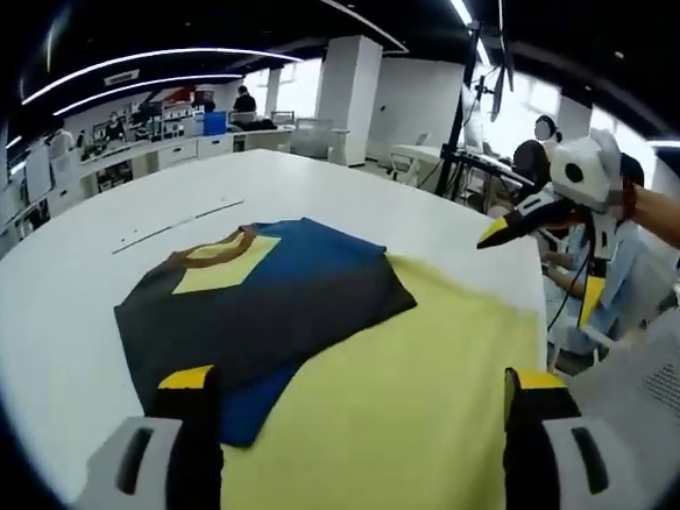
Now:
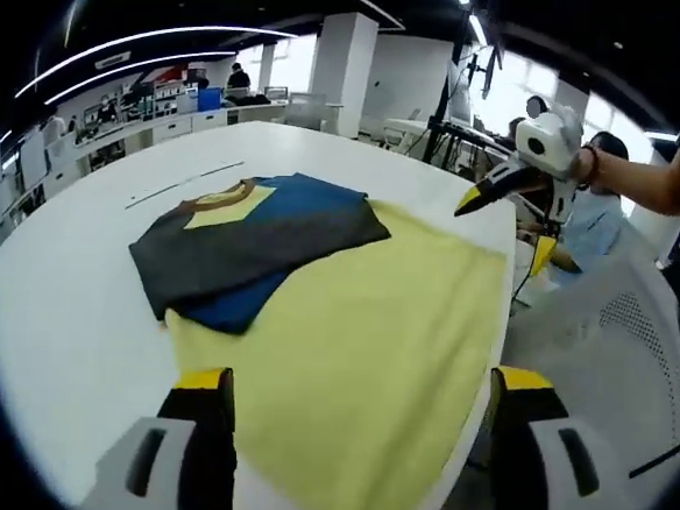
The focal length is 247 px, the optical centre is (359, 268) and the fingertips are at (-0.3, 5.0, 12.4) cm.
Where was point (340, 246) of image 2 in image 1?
[359, 325]
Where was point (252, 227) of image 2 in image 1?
[251, 296]
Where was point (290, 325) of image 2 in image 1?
[303, 436]
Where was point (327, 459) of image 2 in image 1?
out of view
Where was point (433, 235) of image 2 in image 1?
[461, 297]
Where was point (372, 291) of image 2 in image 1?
[399, 388]
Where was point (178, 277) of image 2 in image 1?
[166, 366]
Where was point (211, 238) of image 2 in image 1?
[204, 309]
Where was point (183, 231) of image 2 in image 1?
[171, 297]
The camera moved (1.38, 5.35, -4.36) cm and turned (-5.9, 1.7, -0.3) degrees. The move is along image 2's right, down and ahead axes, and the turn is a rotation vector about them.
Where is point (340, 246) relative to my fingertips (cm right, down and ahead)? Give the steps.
In image 1: (359, 325)
Lens distortion: small
Corrected for the turn = (359, 325) rotated by (5.9, -1.7, 0.3) degrees = (352, 299)
Parallax in y = 299 − 246 = 53 px
Pixels from centre = 299 − 268 = 31 px
Depth = (focal length × move down − pixels from centre × move ahead) / parallax = (247 × 5.35 − 31 × (-4.36)) / 53 = (1321.45 − (-135.16)) / 53 = 1456.61 / 53 = 27.5 cm
Right of the camera = (x − centre x) × depth / focal length = (340 − 359) × 27.5 / 247 = -2.1 cm
Down from the camera = (y − centre y) × depth / focal length = (246 − 268) × 27.5 / 247 = -2.4 cm
Offset = (right, down, depth) − fingertips = (-2.1, -2.4, 27.5) − (-0.3, 5.0, 12.4) = (-1.8, -7.4, 15.1) cm
Between the fingers? no
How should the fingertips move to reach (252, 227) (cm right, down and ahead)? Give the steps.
In image 1: (251, 296)
Lens distortion: too large to triangulate
Depth ≈ 27.3 cm
Right of the camera ≈ -12.9 cm
Down from the camera ≈ -4.9 cm
Offset = (right, down, depth) − fingertips = (-12.9, -4.9, 27.3) − (-0.3, 5.0, 12.4) = (-12.6, -9.9, 14.9) cm
Between the fingers? no
